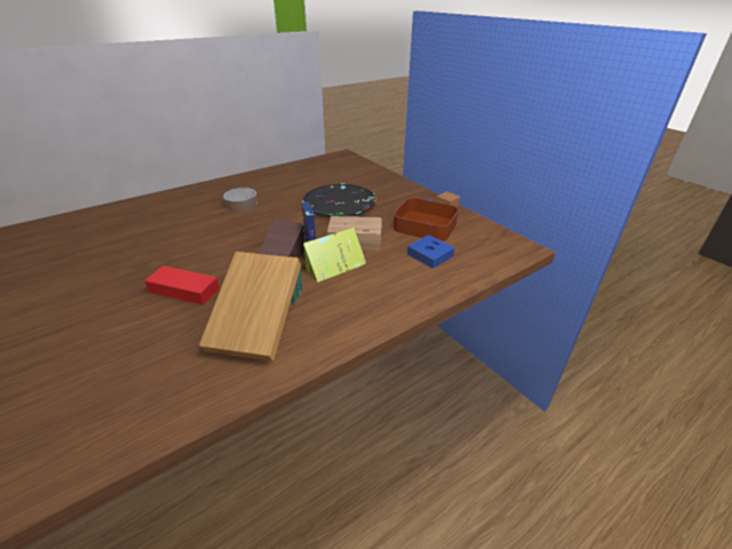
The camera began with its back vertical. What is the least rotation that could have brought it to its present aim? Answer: 36 degrees
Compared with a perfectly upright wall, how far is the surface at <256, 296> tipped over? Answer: 66 degrees
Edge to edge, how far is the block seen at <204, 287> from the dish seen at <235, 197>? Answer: 28 cm
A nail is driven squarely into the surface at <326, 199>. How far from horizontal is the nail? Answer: 90 degrees
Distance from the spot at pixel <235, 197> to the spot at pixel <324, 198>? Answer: 23 cm
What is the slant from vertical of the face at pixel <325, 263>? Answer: 37 degrees
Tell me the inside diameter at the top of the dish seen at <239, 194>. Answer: 7 cm
